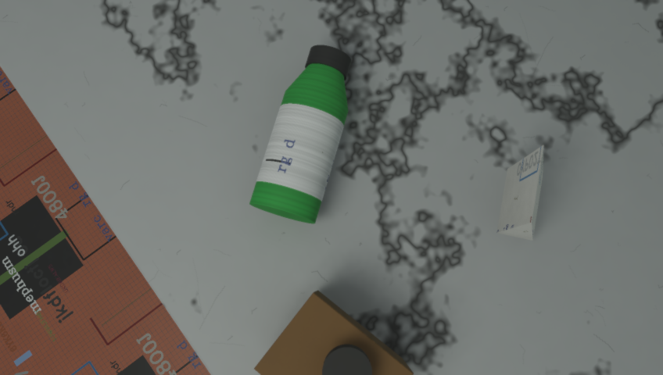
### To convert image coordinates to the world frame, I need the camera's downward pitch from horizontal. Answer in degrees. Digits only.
80

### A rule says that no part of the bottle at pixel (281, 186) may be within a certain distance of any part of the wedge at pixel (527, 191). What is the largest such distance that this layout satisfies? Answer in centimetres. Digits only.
11.9

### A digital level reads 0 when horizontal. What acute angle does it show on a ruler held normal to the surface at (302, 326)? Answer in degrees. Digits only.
90

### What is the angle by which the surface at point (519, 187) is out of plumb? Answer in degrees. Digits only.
0

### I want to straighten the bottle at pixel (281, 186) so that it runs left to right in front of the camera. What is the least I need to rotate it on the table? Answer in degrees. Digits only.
74

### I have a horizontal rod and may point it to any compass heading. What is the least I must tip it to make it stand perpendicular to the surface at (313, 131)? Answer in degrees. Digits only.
73

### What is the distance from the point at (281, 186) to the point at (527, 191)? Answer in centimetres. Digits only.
15.0

